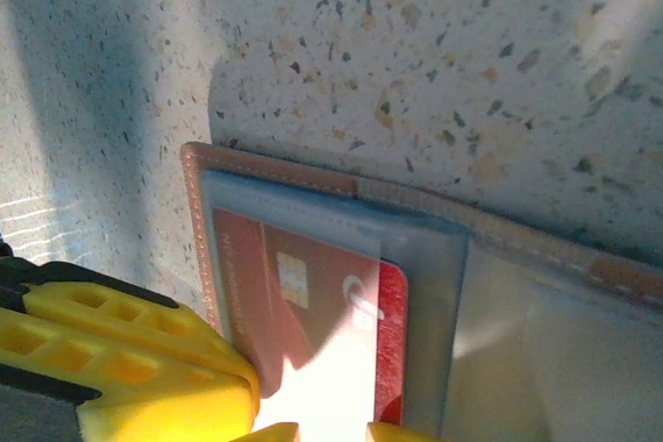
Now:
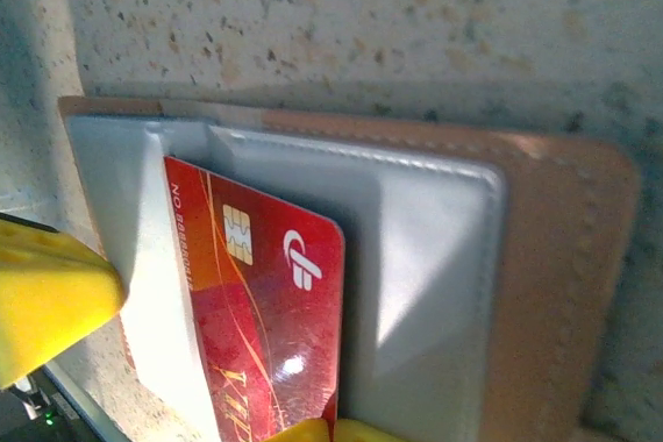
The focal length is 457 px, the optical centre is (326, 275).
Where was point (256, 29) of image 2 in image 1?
[562, 127]
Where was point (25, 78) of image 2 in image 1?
[121, 109]
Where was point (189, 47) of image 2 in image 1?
[414, 125]
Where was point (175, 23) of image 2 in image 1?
[395, 92]
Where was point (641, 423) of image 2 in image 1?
out of view
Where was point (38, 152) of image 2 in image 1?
[125, 187]
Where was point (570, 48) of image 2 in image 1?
out of view
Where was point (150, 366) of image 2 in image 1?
out of view
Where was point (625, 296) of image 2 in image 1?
out of view
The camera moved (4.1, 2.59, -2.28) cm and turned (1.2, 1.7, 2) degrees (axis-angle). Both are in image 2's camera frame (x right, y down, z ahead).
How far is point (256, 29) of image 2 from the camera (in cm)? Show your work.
Match in image 1: (562, 127)
Lens distortion: small
Corrected for the turn = (562, 127) rotated by (-1.2, -1.7, -2) degrees = (539, 132)
Shift in x = 539 - 256 = 283 px
Pixels from centre = 539 - 326 = 213 px
Depth = (focal length * move right - pixels from centre * move ahead) / shift = (457 * 4.1 - 213 * (-2.28)) / 283 = (1873.7 - (-485.64)) / 283 = 2359.34 / 283 = 8.3 cm
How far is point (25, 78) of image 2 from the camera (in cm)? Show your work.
Match in image 1: (121, 109)
Lens distortion: small
Corrected for the turn = (121, 109) rotated by (-1.2, -1.7, -2) degrees = (100, 125)
Shift in x = 100 - 25 = 75 px
Pixels from centre = 100 - 326 = -226 px
Depth = (focal length * move right - pixels from centre * move ahead) / shift = (457 * 4.1 - (-226) * (-2.28)) / 75 = (1873.7 - 515.28) / 75 = 1358.42 / 75 = 18.1 cm
